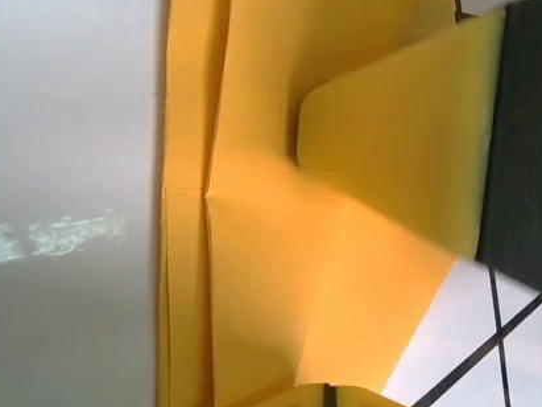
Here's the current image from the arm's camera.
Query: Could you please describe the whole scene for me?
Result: A yellow-orange material with creases and folded edges lies across the middle of the view, next to a plain grey surface with a whitish mark on the left. A yellow gripper finger with a dark base reaches in from the right, and part of another yellow piece shows at the bottom. On the lower right there is a pale surface crossed by dark lines.
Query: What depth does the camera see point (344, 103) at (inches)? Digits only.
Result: 3.5
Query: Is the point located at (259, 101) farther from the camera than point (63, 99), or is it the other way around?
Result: point located at (259, 101)
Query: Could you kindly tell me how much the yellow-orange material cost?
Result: Sorry, the photo can't show its price.
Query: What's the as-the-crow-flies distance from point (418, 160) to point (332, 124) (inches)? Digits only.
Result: 0.8
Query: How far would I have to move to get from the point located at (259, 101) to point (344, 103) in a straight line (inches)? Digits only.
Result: 0.6
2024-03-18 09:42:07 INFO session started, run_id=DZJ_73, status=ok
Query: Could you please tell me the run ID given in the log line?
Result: DZJ_73
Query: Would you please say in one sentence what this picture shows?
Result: It shows a close-up of a yellow gripper finger over a creased yellow-orange material, with a grey surface to the left.
